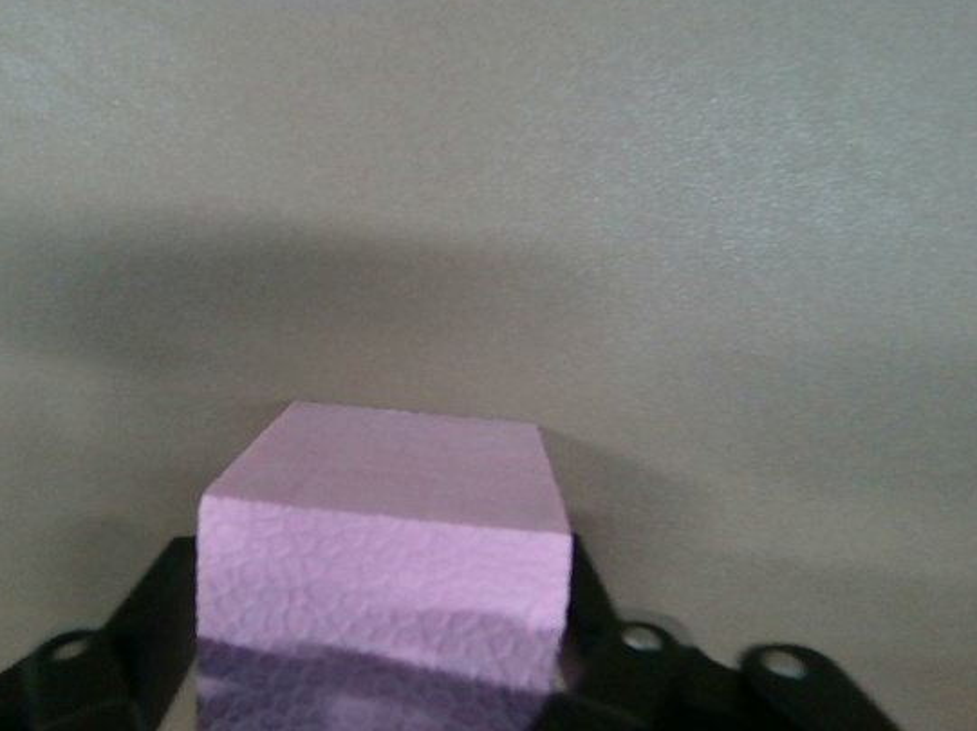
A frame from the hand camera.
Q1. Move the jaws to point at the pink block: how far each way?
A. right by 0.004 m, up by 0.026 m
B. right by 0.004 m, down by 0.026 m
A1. A. right by 0.004 m, up by 0.026 m

